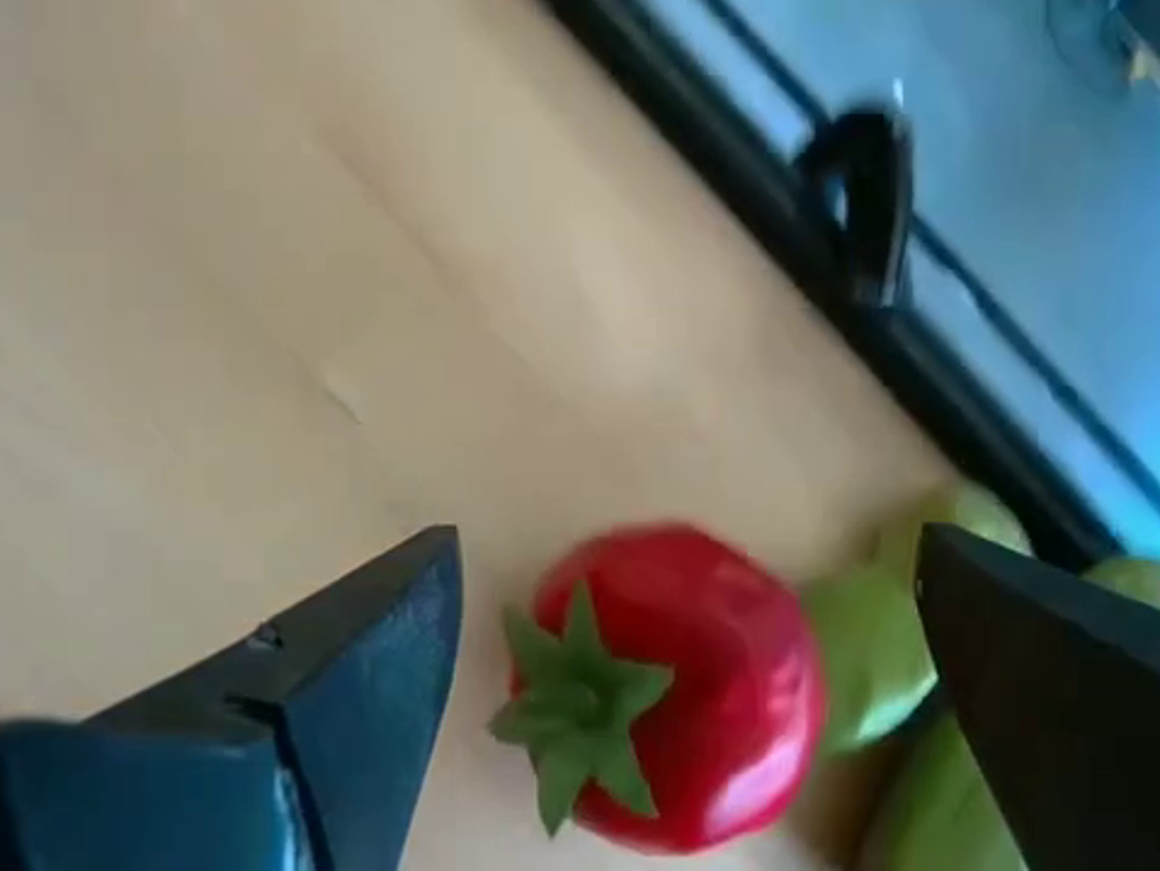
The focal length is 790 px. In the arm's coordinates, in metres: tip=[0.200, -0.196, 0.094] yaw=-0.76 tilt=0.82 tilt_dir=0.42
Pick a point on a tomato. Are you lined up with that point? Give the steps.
Tomato: at (661, 690)
Where the gripper would land, going straight down: (546, 624)
Offset right in the image: about 0.019 m
Offset up in the image: about -0.013 m
Image right, in the arm's axes = (cos(yaw), sin(yaw)) = (cos(-0.76), sin(-0.76)) = (0.725, -0.689)
Image up, in the arm's axes = (-sin(yaw), cos(yaw)) = (0.689, 0.725)
Move = offset right * image right + offset up * image up = 0.019 * (0.725, -0.689) + (-0.013) * (0.689, 0.725) = (0.005, -0.023) m
Target = tip + move = (0.200, -0.196) + (0.005, -0.023) = (0.205, -0.219) m
Length of the move = sqrt(0.005^2 + (-0.023)^2) = 0.024 m
Lined up (within 0.02 m)? 0.024 >= 0.02, so no
